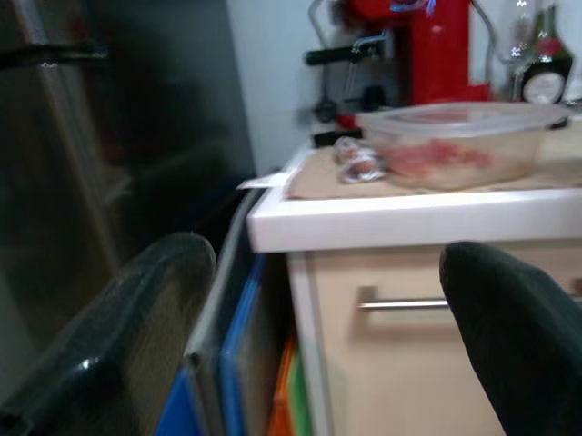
pixel of the white counter: (381, 223)
est. distance the spot at (296, 263) to the spot at (65, 96) (inches): 9.3
